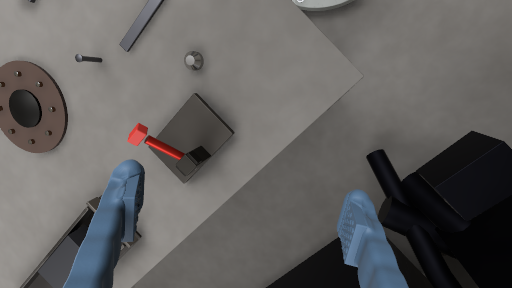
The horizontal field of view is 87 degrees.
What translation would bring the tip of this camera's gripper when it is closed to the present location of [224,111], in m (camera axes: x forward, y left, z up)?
(0.363, 0.056, 0.099)

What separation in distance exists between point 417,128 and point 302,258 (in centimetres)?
74.4

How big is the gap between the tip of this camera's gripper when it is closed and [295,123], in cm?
35.3

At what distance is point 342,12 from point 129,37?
2.517 feet

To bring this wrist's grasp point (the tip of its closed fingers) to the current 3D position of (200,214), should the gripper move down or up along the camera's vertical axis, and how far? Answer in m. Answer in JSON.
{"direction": "down", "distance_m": 0.125}

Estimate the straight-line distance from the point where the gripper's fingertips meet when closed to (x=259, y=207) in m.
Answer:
1.094

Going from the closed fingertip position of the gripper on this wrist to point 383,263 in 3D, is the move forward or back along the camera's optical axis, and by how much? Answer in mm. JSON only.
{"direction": "back", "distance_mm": 59}

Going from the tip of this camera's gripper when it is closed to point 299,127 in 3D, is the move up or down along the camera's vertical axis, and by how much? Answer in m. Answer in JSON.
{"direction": "up", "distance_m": 0.065}

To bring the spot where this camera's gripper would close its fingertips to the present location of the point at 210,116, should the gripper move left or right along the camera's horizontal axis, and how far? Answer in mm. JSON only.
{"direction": "left", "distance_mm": 82}

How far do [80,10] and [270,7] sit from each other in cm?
40.2

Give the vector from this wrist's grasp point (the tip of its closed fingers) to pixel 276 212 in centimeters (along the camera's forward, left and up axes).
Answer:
(104.9, -10.0, -27.7)

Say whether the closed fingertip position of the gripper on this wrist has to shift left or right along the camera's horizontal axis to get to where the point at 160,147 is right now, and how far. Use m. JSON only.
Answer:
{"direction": "left", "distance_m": 0.156}

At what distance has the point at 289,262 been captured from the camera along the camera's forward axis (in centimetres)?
126.5

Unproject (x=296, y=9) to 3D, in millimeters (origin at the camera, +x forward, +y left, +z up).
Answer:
(465, -70, 232)

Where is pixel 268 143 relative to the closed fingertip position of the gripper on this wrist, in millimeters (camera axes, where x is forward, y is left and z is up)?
(357, -31, 35)

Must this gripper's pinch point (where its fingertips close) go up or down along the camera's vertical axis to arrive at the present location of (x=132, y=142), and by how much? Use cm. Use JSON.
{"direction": "up", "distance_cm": 3.6}

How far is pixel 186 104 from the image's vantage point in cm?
52.7

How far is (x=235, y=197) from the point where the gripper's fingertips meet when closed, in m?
1.104

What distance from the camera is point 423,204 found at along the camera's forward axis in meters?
0.853

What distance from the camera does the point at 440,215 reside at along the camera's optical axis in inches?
31.84
